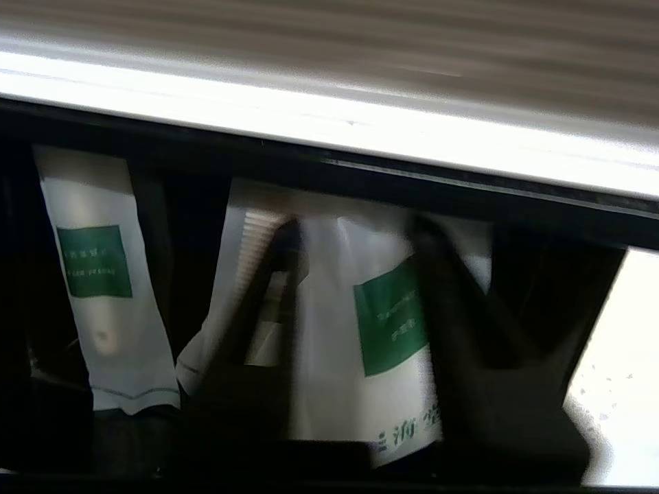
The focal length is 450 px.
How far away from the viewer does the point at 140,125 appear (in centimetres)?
9.8

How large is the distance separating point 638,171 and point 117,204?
0.146 metres

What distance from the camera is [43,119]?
0.101m

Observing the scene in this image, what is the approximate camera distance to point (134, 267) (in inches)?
6.18

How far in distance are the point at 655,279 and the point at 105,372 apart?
20.6 centimetres

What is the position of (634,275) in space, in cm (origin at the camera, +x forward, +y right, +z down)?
(15.3, 10.4, 1.0)

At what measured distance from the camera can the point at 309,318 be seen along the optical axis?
140 millimetres

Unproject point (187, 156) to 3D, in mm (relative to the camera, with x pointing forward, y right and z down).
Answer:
(98, -31, -20)

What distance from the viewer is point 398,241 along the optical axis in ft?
0.416

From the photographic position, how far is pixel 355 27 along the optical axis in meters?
0.092

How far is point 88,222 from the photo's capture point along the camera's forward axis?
0.494 feet

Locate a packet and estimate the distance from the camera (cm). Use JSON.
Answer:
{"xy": [327, 344], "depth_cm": 14.2}

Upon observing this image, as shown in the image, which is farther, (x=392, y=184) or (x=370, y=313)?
(x=370, y=313)

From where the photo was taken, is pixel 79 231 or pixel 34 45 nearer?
pixel 34 45

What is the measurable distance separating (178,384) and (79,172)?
90mm

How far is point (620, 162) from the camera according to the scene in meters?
0.089

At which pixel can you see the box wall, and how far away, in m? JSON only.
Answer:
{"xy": [430, 193], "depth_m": 0.091}

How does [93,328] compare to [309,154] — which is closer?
[309,154]

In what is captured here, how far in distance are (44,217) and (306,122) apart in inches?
5.10
